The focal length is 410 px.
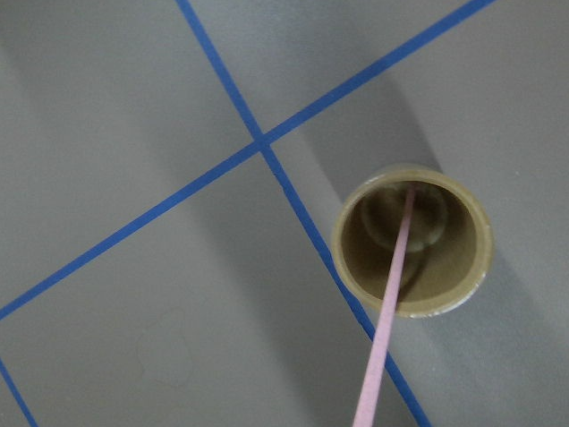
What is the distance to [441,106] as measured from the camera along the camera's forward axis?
0.322m

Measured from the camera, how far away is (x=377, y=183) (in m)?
0.219

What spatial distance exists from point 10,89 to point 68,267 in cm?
18.9

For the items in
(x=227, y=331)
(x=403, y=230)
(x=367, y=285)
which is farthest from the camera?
(x=227, y=331)

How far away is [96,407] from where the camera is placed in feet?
1.469

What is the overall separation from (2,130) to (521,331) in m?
0.523

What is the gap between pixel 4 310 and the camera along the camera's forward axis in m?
0.460

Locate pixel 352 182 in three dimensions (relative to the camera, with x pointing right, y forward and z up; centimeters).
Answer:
(5.7, 34.7, 2.6)

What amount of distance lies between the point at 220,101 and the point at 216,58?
0.121 feet

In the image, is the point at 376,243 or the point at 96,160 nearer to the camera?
the point at 376,243

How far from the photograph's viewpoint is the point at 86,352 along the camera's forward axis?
440mm

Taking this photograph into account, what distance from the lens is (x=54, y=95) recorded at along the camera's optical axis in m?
0.406

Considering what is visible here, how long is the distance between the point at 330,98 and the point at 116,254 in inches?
10.10

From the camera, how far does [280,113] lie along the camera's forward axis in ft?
1.160

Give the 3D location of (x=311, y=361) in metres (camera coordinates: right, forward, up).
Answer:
(0.025, 0.378, -0.135)

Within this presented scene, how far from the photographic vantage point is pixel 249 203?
37.2 cm

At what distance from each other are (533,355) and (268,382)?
22.8cm

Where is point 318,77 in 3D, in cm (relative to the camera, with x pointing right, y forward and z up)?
(2.8, 34.2, 11.3)

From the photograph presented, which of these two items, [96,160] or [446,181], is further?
[96,160]

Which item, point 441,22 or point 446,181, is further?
point 441,22

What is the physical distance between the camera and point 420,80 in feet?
1.059

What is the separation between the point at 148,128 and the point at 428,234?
0.265m

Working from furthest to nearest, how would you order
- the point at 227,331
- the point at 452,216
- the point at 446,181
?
the point at 227,331 > the point at 452,216 > the point at 446,181
